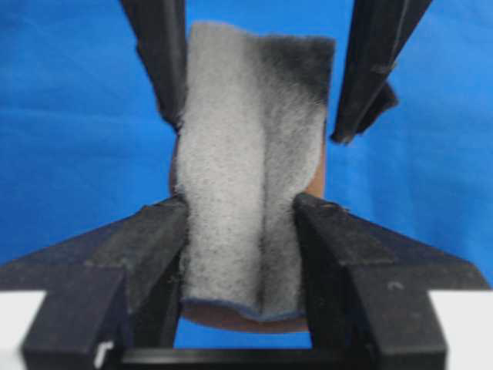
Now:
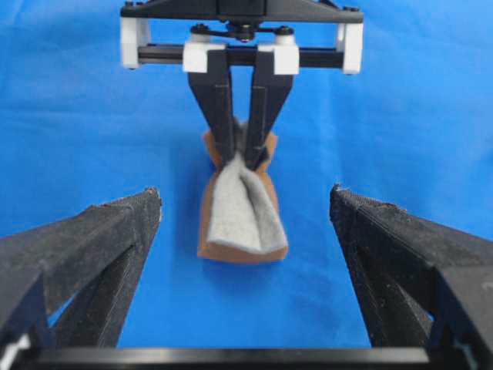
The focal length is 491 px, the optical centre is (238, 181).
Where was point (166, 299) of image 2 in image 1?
hidden
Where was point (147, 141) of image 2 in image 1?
[141, 154]
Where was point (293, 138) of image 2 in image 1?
hidden
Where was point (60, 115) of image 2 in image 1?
[36, 114]
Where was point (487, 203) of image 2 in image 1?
out of view
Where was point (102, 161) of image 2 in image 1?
[86, 178]
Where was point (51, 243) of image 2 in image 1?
on the gripper
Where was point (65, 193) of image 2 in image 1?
[41, 219]
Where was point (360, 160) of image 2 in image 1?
[397, 190]
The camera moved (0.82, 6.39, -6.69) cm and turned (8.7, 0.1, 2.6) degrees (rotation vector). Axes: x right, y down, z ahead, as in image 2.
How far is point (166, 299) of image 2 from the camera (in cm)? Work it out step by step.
In image 1: hidden, so can't triangulate
Estimated depth ≈ 32.1 cm
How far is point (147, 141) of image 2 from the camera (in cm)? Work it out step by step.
In image 1: (141, 154)
Lens distortion: small
Corrected for the turn = (141, 154) rotated by (-8.7, -0.1, -2.6) degrees = (140, 233)
Parallax in y = 233 - 141 = 92 px
Pixels from centre = 233 - 181 = 52 px
Depth = (focal length * move down - pixels from centre * move ahead) / parallax = (491 * 6.39 - 52 * (-6.69)) / 92 = (3137.49 - (-347.88)) / 92 = 3485.37 / 92 = 37.9 cm
